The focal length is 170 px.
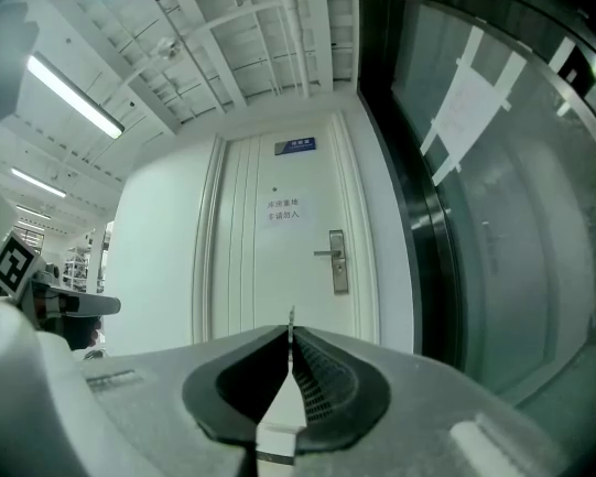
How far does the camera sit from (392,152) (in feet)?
2.750

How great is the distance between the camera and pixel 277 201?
100.3cm

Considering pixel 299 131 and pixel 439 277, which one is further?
pixel 299 131

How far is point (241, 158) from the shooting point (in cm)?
116.1

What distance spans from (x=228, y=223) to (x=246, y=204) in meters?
0.168

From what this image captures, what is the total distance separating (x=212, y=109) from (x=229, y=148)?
2.708 feet

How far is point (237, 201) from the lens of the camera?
3.476ft

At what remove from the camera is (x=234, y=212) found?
40.98 inches

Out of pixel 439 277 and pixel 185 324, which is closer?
pixel 439 277

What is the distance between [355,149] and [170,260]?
145.9 centimetres

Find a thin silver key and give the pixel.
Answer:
(291, 318)

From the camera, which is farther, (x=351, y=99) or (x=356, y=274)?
(x=351, y=99)

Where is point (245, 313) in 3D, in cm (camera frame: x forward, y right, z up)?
(85.8, -29.4, -42.0)

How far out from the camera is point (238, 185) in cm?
109.3

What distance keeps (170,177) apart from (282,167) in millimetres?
1065

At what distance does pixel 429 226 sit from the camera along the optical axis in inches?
27.62

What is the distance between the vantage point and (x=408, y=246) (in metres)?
0.754

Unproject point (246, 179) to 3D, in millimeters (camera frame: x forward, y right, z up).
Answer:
(1096, -360, 417)
